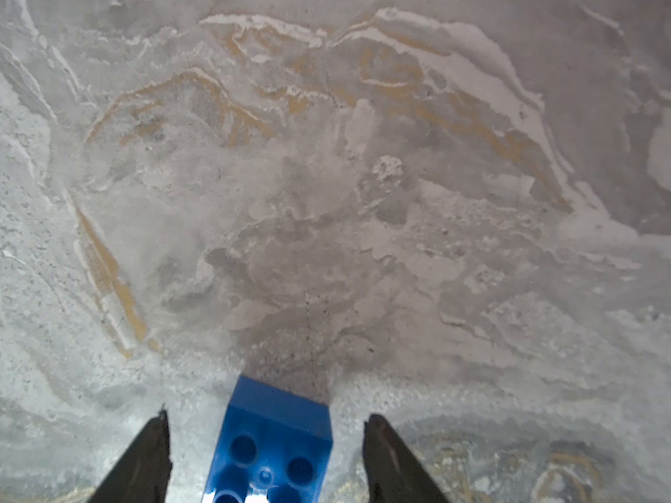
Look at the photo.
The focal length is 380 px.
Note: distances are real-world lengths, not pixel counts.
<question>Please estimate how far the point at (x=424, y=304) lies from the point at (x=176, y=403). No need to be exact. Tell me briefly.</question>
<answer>Close to 9 cm.</answer>
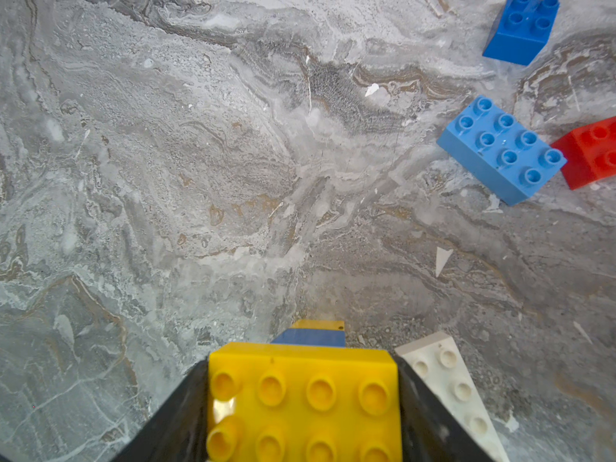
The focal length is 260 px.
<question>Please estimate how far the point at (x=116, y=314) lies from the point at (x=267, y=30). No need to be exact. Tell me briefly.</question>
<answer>Close to 26 cm.</answer>
